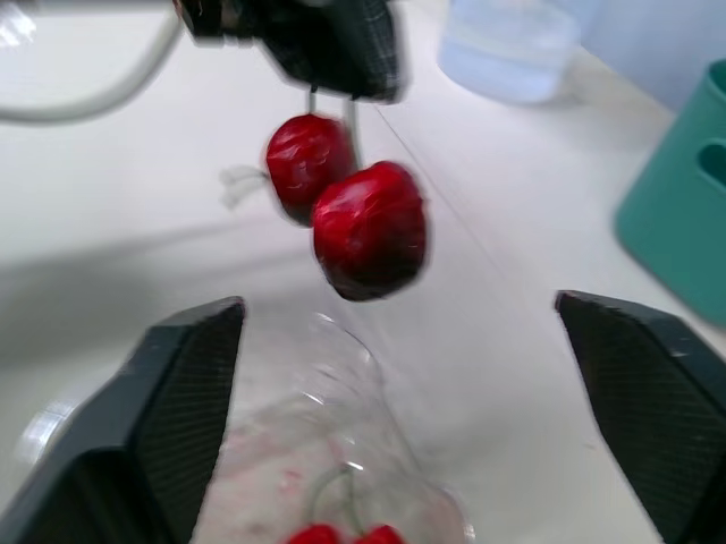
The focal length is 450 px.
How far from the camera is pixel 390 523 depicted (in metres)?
0.235

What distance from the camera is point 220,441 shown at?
0.080 m

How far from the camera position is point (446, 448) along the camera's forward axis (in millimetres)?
261

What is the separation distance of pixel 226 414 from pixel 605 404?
0.071 metres

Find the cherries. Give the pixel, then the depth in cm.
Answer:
(370, 230), 8.7 cm

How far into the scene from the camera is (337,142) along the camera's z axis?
11.2 centimetres

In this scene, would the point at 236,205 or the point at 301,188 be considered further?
the point at 236,205

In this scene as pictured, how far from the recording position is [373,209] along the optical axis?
3.06 inches

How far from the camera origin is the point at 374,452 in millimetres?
257

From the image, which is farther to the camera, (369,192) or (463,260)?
(463,260)

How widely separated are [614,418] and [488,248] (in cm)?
30.1

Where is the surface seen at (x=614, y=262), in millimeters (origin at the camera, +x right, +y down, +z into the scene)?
(215, -9, 376)

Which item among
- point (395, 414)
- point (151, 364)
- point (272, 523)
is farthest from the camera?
point (395, 414)

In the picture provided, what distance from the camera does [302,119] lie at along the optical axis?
4.28 inches

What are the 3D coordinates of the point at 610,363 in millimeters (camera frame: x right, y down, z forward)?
(45, 16, 80)

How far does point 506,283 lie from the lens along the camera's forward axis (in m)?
0.347

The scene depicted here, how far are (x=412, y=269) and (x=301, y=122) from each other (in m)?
0.046

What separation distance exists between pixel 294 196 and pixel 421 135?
0.393 m
